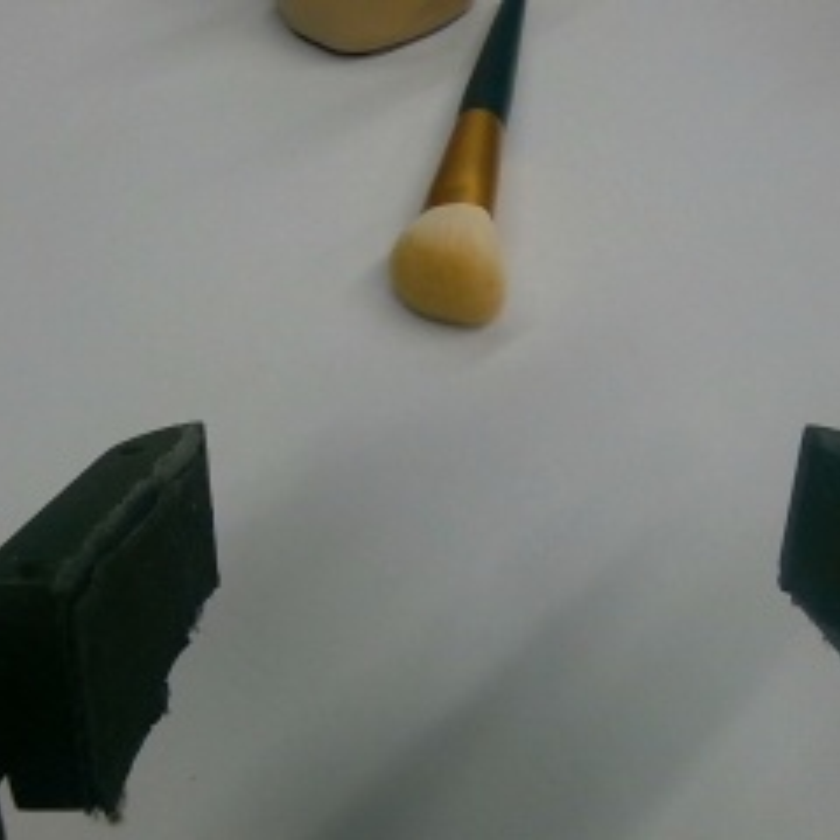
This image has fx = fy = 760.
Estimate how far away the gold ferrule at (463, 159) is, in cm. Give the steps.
Actual size ≈ 1.7 cm
Edge pixels: (442, 158), (497, 162)
Size in the image = √((497 - 442)² + (162 - 158)²) = 55 px
Depth = focal length · actual size / size in the image = 760 · 1.7 / 55 = 23.5 cm
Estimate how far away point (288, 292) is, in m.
0.22
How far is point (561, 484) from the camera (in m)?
0.19
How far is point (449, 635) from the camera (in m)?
0.17
